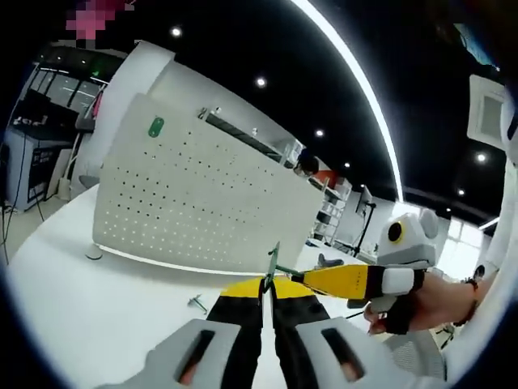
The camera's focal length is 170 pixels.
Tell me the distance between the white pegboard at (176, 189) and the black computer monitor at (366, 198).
2254 mm
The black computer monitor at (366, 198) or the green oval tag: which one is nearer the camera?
The green oval tag
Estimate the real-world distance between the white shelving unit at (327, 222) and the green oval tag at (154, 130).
4759 mm
